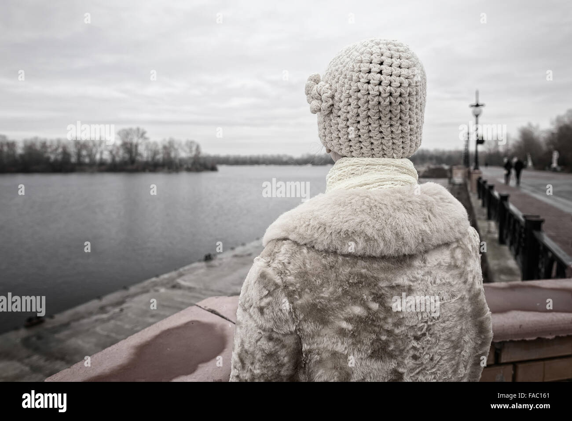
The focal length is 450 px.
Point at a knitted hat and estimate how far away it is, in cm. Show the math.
Position in the image: (370, 100)
Edges: (346, 155), (396, 41)
Size in the image = √((396 - 346)² + (155 - 41)²) = 124 px
Physical size ≈ 26.2 cm
Depth = focal length × physical size / size in the image = 450 × 26.2 / 124 = 95.1 cm
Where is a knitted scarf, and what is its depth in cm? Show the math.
Position in the image: (370, 173)
Edges: (325, 177), (416, 171)
Size in the image = √((416 - 325)² + (177 - 171)²) = 91 px
Physical size ≈ 18.9 cm
Depth = focal length × physical size / size in the image = 450 × 18.9 / 91 = 93.5 cm
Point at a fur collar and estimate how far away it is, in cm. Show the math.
Position in the image: (374, 220)
Edges: (266, 230), (467, 215)
Size in the image = √((467 - 266)² + (230 - 215)²) = 202 px
Physical size ≈ 37.3 cm
Depth = focal length × physical size / size in the image = 450 × 37.3 / 202 = 83.1 cm
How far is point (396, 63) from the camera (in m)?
0.909
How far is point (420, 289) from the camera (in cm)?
85.9
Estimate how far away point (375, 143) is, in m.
0.941
